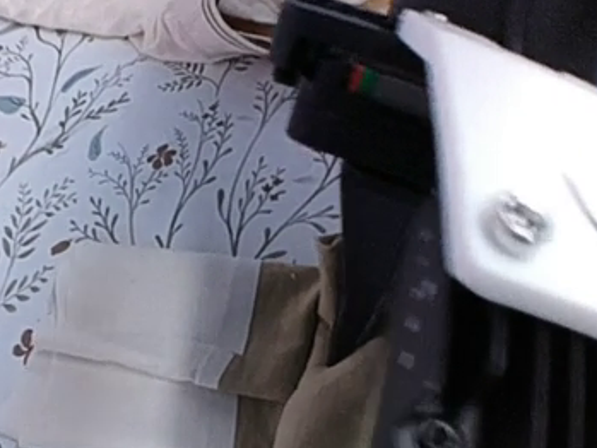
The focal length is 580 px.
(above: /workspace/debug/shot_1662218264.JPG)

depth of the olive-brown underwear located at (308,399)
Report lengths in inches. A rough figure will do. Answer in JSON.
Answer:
{"value_in": 6}
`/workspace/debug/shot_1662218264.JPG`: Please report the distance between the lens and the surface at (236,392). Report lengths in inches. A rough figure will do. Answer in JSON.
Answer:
{"value_in": 7}
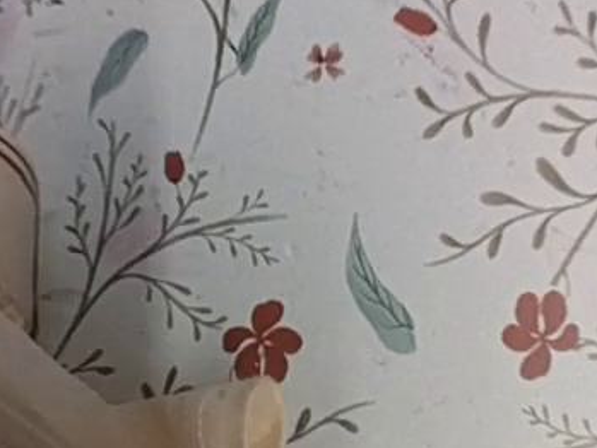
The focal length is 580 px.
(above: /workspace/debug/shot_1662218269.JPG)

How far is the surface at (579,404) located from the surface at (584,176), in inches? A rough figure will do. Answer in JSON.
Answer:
{"value_in": 2}
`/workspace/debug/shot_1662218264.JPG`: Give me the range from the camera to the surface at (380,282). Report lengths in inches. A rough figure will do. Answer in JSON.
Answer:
{"value_in": 6}
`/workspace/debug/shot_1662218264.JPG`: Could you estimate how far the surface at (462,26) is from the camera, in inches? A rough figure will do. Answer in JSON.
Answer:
{"value_in": 5}
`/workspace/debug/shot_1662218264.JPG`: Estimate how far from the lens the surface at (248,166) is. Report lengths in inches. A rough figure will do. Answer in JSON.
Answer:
{"value_in": 10}
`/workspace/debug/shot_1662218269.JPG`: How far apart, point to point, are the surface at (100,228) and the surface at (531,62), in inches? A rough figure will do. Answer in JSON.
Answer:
{"value_in": 5}
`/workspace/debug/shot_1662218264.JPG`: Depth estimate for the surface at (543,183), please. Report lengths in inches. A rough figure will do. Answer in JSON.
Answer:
{"value_in": 3}
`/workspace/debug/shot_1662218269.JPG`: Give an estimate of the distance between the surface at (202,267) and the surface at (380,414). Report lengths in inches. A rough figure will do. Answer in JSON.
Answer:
{"value_in": 2}
